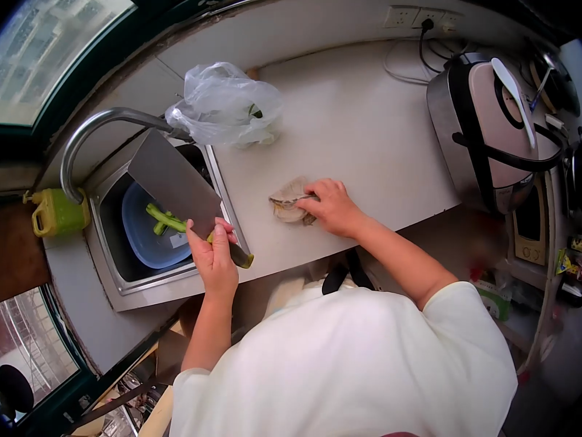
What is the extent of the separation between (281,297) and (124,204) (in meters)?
0.62

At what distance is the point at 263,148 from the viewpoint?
0.50m

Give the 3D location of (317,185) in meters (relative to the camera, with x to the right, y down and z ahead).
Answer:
(0.052, -0.066, 0.442)

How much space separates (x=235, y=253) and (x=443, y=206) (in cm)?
49.0

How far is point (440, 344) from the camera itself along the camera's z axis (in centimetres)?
16.9

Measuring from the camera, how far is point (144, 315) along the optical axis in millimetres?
717

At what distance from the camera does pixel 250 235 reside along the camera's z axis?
511mm

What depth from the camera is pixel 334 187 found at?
0.43 m

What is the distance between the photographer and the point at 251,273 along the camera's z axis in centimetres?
52.5

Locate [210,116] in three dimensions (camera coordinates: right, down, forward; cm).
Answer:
(-15.3, -19.7, 37.8)

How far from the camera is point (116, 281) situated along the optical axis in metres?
0.56

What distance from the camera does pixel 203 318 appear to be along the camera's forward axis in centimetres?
30.2

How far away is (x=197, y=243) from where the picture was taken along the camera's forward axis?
0.907ft

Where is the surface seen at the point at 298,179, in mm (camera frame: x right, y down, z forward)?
(17, -82, 471)
